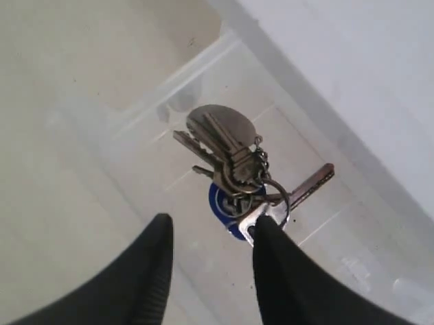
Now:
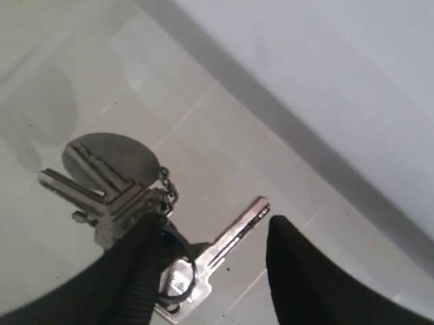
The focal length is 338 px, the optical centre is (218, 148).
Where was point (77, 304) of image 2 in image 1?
on the gripper
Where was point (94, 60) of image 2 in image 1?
[137, 85]
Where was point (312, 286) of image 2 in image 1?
on the gripper
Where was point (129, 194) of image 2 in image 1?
moved
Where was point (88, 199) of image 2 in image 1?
moved
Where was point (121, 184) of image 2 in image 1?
moved
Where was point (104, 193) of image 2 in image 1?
moved
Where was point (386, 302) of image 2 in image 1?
on the gripper
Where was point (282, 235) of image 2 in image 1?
on the gripper
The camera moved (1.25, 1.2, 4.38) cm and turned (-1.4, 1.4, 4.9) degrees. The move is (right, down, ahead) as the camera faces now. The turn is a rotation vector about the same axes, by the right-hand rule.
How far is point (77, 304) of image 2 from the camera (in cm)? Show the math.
Match in image 1: it moves with the camera, so can't triangulate
Depth by eye ~ 6.5 cm
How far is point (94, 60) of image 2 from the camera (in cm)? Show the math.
Match in image 1: (137, 85)
Lens distortion: small
Corrected for the turn = (137, 85) rotated by (1.4, -1.4, -4.9) degrees = (122, 84)
Parallax in x = 122 - 94 = 28 px
Pixels from centre = 122 - 218 = -96 px
Depth = (focal length * move right - pixels from centre * move ahead) / parallax = (338 * 1.25 - (-96) * 4.38) / 28 = (422.5 - (-420.48)) / 28 = 842.98 / 28 = 30.1 cm
